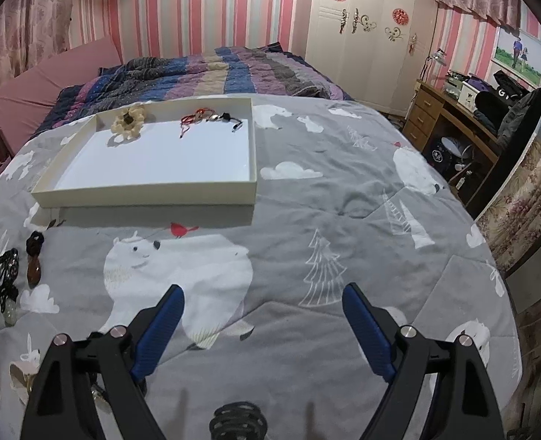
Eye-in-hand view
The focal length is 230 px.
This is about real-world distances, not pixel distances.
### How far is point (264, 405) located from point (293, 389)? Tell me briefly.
Straight-line distance, point (264, 405) to point (293, 389): 2.5 centimetres.

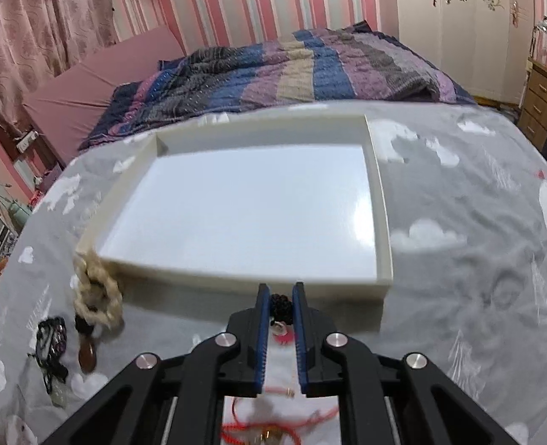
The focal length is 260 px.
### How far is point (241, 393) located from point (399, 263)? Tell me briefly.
Straight-line distance, point (241, 393) to point (399, 263): 18.7 centimetres.

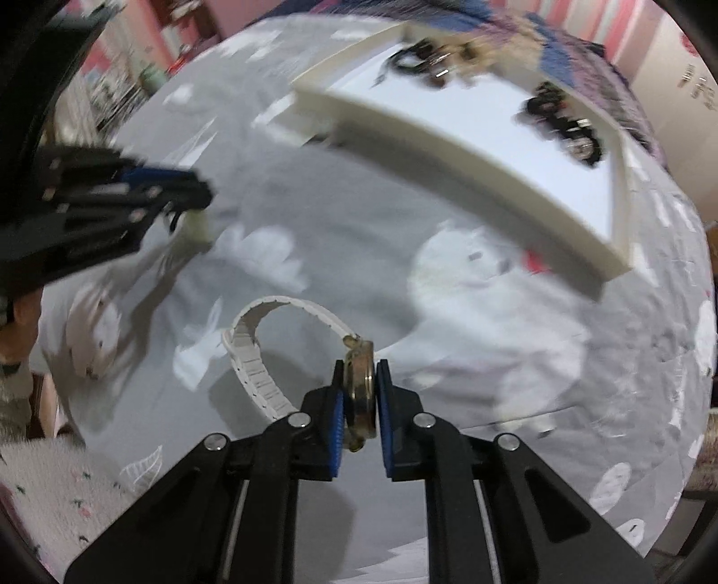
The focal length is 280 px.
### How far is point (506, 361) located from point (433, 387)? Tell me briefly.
Straight-line distance, point (506, 361) to point (433, 387): 5.6 centimetres.

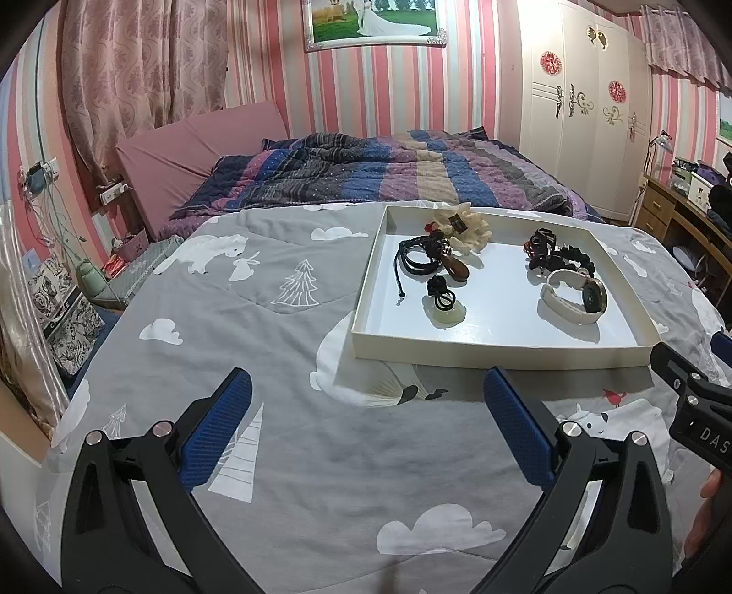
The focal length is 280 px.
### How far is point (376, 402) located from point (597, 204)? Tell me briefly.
Straight-line distance, point (376, 402) to point (597, 204): 304.5 centimetres.

